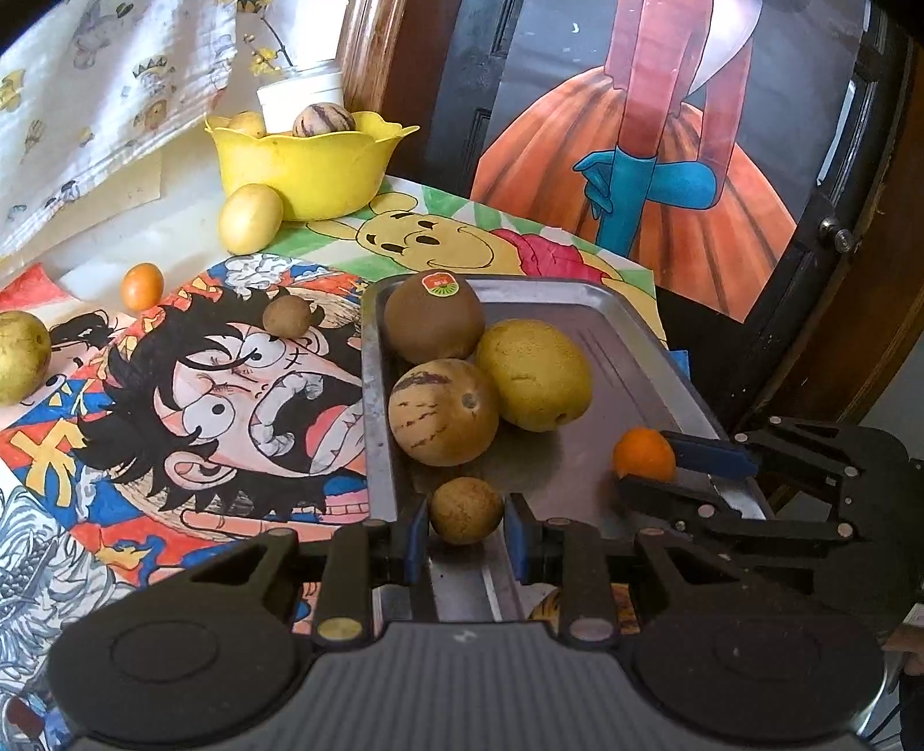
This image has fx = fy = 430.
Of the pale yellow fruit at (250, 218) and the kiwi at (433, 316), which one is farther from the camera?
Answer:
The pale yellow fruit
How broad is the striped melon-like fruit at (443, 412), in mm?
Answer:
~49 mm
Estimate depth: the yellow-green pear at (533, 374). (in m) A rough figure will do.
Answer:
~0.19 m
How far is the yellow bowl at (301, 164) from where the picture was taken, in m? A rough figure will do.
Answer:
~0.30 m
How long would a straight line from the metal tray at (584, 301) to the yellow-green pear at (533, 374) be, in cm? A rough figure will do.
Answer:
~17 cm
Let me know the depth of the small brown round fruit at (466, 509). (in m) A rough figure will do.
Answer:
~0.14 m
